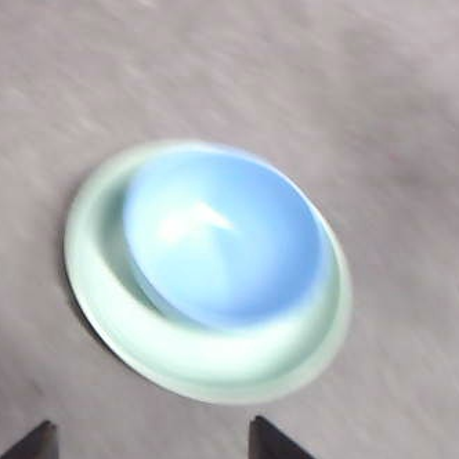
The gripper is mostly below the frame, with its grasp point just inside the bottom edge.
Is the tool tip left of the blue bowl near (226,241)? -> yes
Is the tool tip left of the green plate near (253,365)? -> yes
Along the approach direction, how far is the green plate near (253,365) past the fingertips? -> About 27.3 centimetres.
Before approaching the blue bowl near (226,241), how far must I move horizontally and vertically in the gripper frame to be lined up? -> The alignment correction needed for the blue bowl near (226,241) in the end effector's frame is 5.1 centimetres right and 6.0 centimetres down.
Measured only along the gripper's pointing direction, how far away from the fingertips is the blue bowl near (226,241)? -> Something like 34.2 centimetres.
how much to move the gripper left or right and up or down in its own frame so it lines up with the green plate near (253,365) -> Move the gripper 6.5 centimetres right and 12.7 centimetres down.
